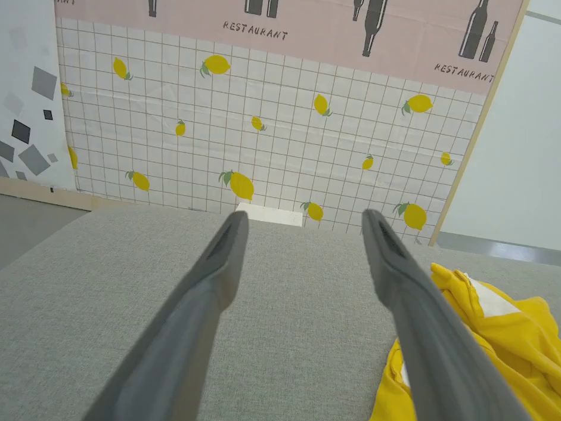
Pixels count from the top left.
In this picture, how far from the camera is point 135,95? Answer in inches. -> Approx. 34.5 inches.
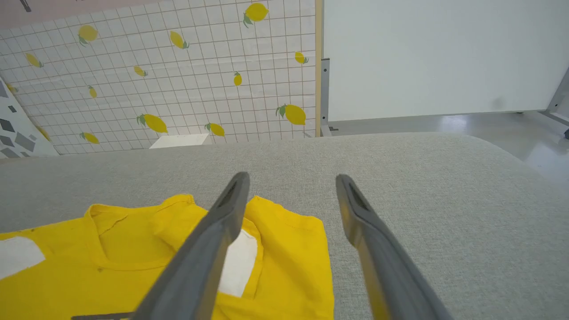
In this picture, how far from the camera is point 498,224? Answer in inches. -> Approx. 8.6 inches.
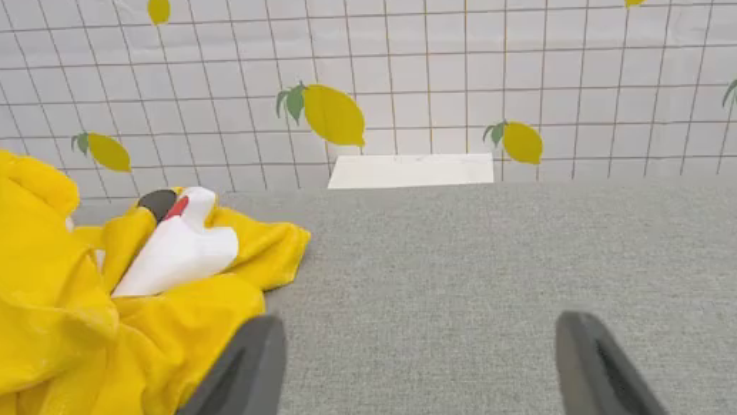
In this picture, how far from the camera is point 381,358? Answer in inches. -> Approx. 12.5 inches.
